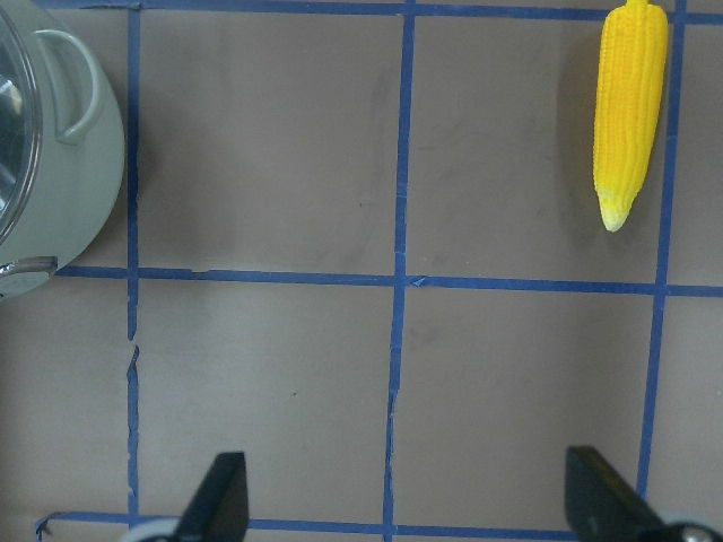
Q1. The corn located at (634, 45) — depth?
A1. approx. 416 mm

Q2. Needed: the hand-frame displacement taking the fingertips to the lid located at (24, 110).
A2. left 233 mm, up 144 mm, forward 190 mm

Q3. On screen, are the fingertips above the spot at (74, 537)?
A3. yes

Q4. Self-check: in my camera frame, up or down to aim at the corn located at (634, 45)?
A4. up

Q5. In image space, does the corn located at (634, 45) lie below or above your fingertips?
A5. above

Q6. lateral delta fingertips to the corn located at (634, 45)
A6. right 201 mm

